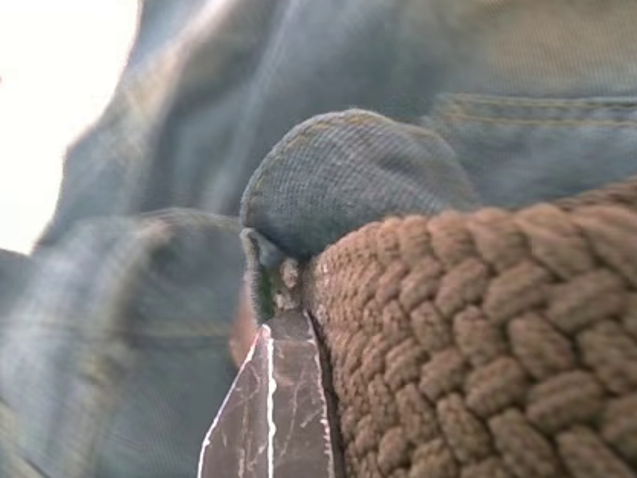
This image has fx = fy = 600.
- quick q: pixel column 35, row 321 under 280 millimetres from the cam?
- yep
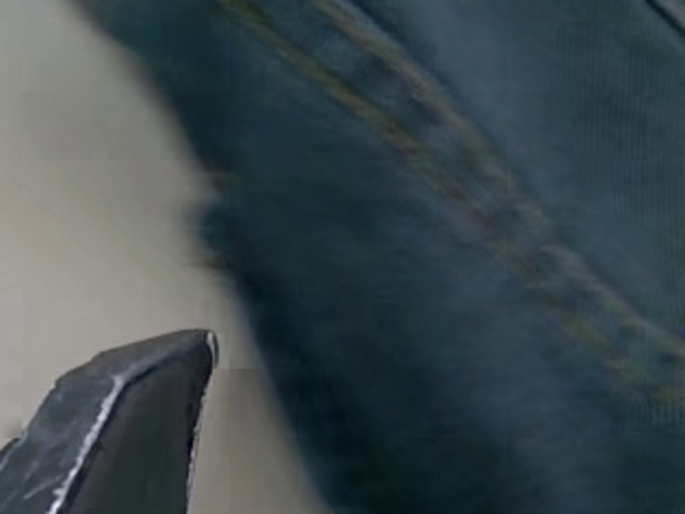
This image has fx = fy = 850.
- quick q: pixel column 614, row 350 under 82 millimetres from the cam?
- nope
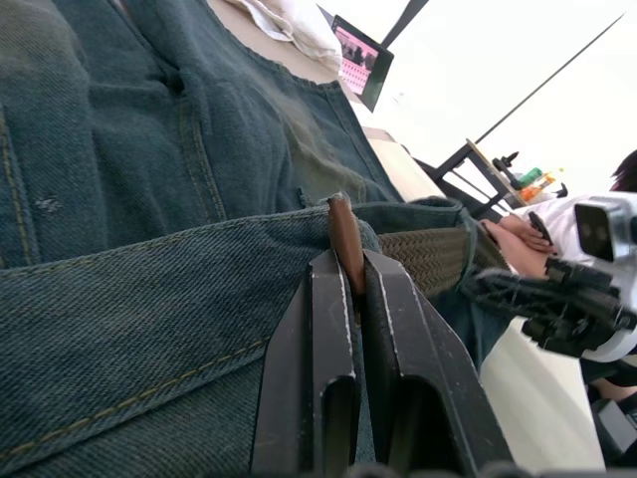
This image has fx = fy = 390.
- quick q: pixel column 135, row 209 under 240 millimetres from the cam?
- yep
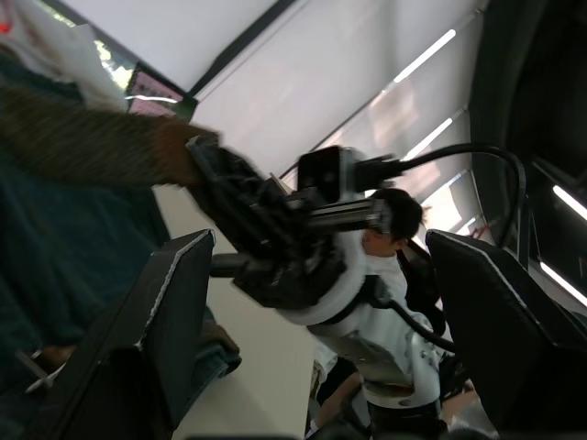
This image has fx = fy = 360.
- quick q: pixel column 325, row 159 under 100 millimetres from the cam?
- nope
